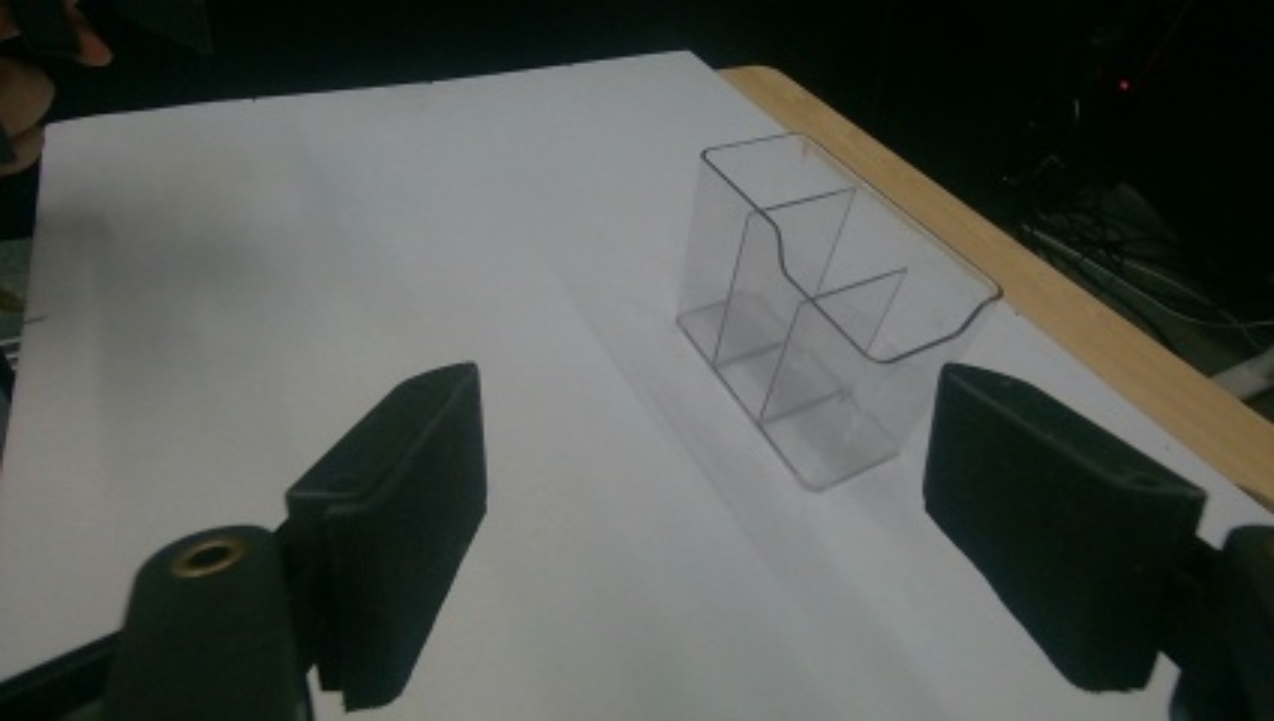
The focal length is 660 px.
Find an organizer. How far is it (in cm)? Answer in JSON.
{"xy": [833, 301], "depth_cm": 27.0}
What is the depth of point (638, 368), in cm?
33.8
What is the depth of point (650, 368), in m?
0.339
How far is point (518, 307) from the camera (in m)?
0.359
